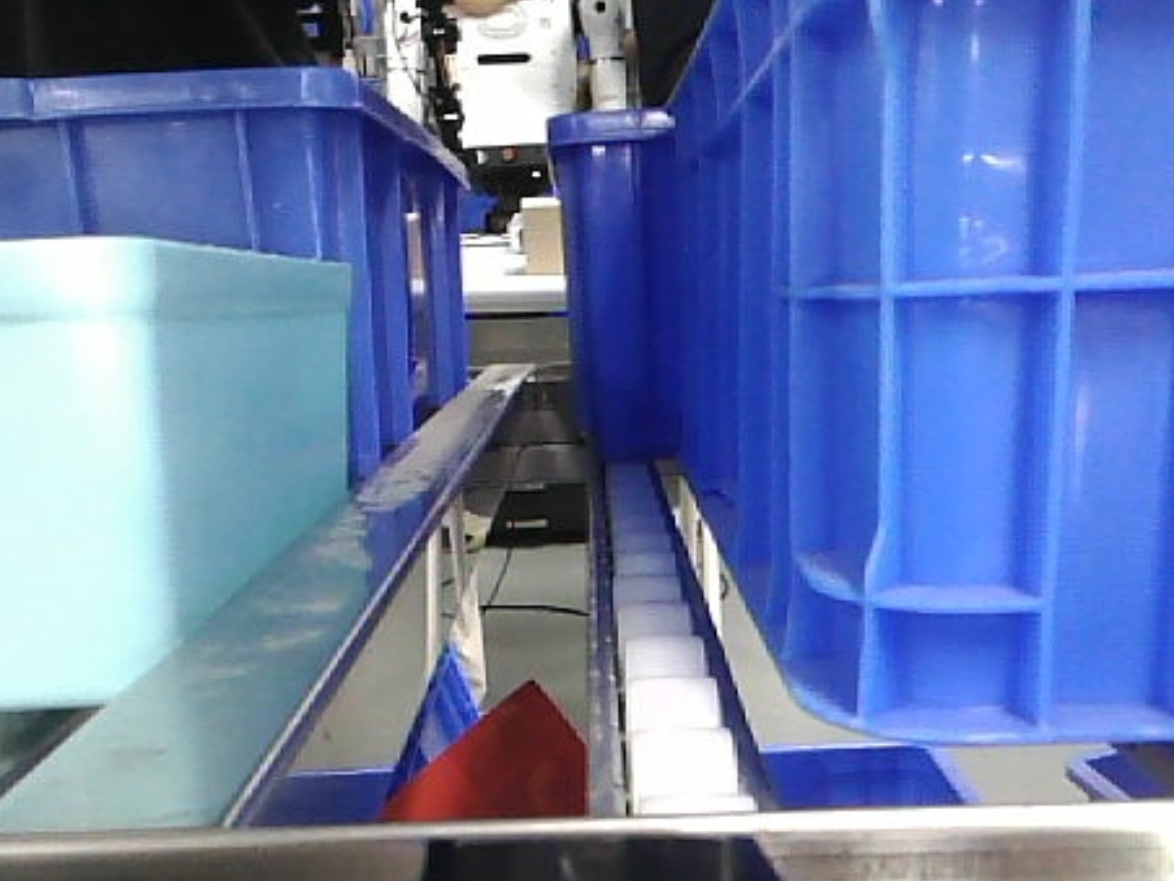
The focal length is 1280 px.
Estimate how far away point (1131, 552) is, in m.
0.233
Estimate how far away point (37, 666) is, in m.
0.284
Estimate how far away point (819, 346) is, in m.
0.257
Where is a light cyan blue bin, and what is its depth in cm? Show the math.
Pixel: (32, 450)
Opposite edges: (51, 240), (51, 705)
Size in pixels = 705 - 240 = 465 px
Physical size: about 10.0 cm
Depth = focal length * physical size / size in pixels = 1280 * 10.0 / 465 = 27.5 cm
